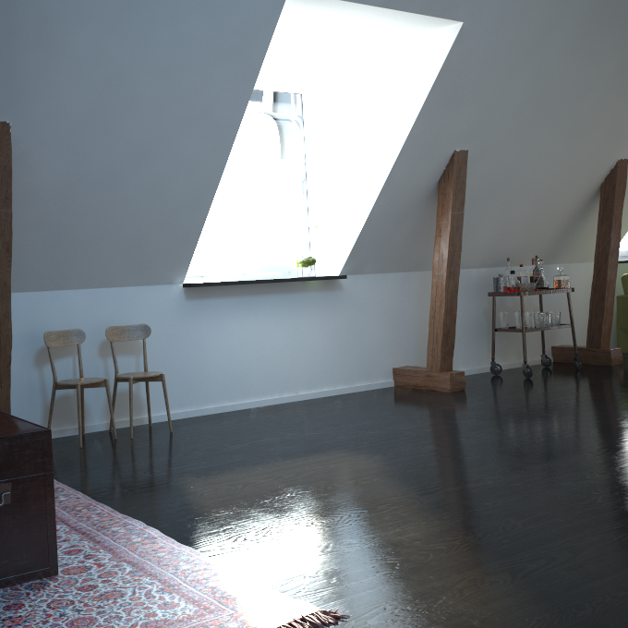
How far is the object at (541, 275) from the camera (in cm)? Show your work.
Edge pixels: (535, 257), (543, 289)
Real size ≈ 28.5 cm
Size in the image = sqrt((543 - 535)^2 + (289 - 257)^2) = 33 px
Focal length ≈ 820 px
Depth = focal length * real size / size in the image = 820 * 28.5 / 33 = 708.2 cm
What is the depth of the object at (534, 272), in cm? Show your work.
Edge pixels: (536, 256), (534, 288)
Real size ≈ 29.5 cm
Size in the image = sqrt((536 - 534)^2 + (288 - 256)^2) = 32 px
Depth = focal length * real size / size in the image = 820 * 29.5 / 32 = 755.9 cm
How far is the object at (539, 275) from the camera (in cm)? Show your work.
Edge pixels: (538, 257), (541, 289)
Real size ≈ 29.0 cm
Size in the image = sqrt((541 - 538)^2 + (289 - 257)^2) = 32 px
Depth = focal length * real size / size in the image = 820 * 29.0 / 32 = 743.1 cm
